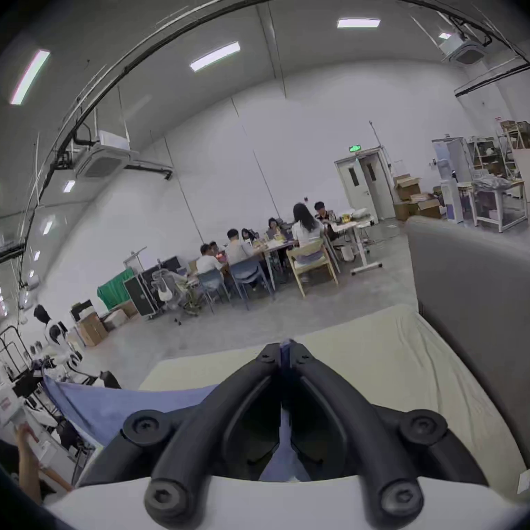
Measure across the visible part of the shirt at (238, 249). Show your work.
Physical size: about 41.9 cm
Opposite edges: (226, 254), (250, 246)
Size in the image = sqrt((250 - 226)^2 + (254 - 246)^2) = 25 px
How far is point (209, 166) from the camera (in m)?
5.275
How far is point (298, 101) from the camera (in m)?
4.520
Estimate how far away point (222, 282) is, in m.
3.397
